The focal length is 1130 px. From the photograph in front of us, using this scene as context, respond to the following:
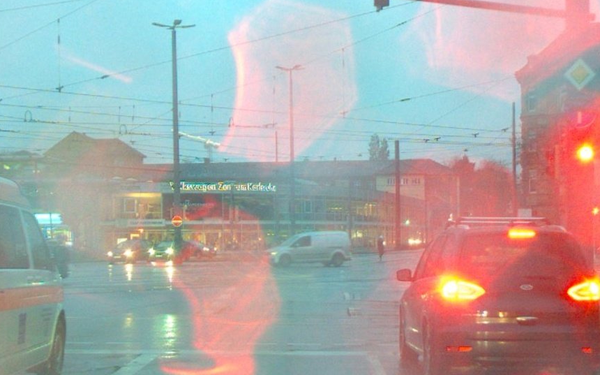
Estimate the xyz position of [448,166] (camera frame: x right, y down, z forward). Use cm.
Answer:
(268, -35, 2044)

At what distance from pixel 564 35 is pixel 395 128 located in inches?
130

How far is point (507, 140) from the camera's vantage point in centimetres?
2033

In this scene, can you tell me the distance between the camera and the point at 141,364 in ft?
45.3

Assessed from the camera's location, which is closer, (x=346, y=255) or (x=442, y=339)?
(x=442, y=339)

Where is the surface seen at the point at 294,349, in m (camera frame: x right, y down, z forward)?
(-0.09, 2.22, 16.14)

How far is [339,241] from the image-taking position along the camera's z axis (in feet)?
199

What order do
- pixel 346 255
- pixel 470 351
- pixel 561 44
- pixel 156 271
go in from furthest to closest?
pixel 156 271 → pixel 346 255 → pixel 561 44 → pixel 470 351

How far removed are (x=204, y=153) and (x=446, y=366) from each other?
184ft

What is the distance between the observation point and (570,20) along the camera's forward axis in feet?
65.7

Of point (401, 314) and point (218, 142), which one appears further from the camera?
point (218, 142)

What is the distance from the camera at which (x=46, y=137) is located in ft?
64.7

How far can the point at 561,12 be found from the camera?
2007cm

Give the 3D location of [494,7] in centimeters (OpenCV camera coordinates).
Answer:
(342, -302, 2016)

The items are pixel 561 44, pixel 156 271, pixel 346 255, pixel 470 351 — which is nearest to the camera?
pixel 470 351

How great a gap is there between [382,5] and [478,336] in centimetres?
907

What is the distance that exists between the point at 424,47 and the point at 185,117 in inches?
1880

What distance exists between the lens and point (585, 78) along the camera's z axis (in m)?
20.1

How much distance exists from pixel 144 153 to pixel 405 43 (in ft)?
157

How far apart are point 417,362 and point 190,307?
56044 mm

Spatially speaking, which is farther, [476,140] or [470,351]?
[476,140]

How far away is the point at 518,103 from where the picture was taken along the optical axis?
2031 cm

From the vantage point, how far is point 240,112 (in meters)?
67.5
